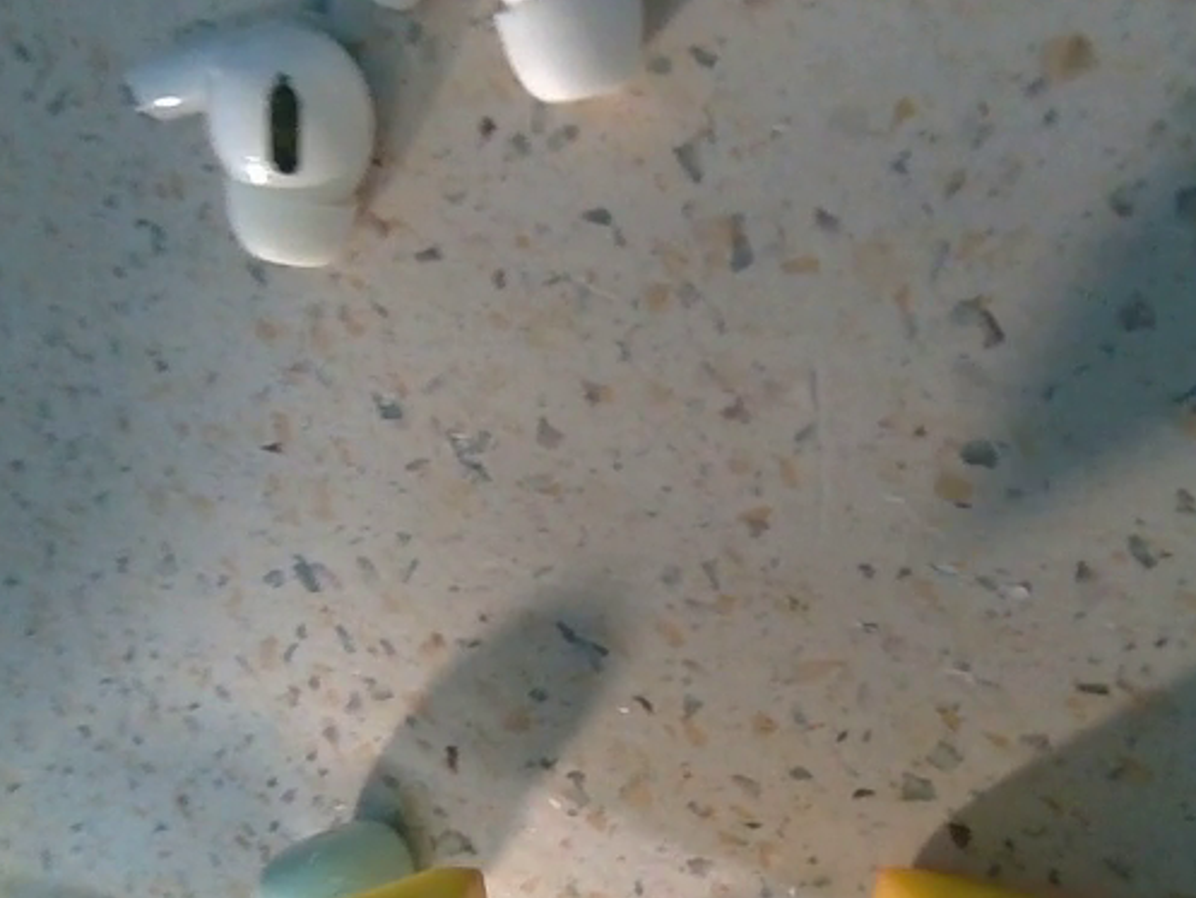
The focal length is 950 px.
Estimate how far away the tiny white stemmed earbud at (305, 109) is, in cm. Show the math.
Physical size ≈ 1.6 cm
Edge pixels: (227, 169), (358, 70)
Apparent size = sqrt((358 - 227)^2 + (169 - 70)^2) = 164 px
Distance from the camera = focal length * physical size / apparent size = 950 * 1.6 / 164 = 9.3 cm
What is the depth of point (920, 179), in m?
0.075
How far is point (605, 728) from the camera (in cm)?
10.3
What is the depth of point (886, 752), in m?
0.089
